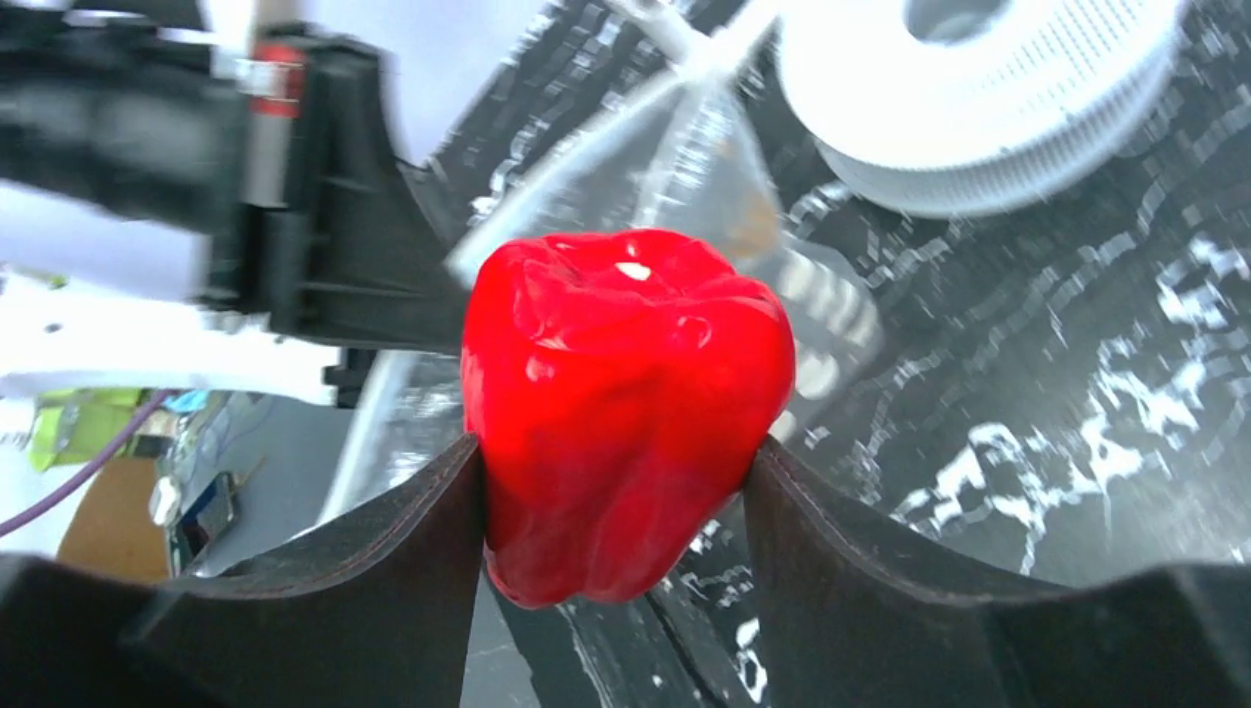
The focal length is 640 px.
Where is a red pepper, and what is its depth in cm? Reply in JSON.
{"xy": [627, 354], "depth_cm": 11.2}
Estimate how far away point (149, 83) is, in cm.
19.2
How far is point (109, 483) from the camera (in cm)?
108.8
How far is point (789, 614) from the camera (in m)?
0.101
